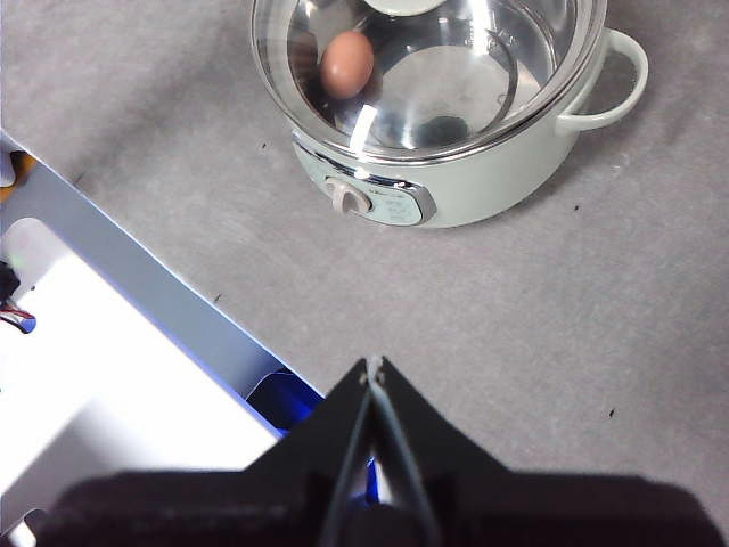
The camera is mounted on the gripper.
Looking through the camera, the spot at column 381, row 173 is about 34.6 cm away.
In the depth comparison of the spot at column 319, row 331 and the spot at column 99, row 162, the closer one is the spot at column 319, row 331.
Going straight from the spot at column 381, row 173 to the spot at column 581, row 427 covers 24.2 cm.
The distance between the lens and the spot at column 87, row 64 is 59.9 cm.
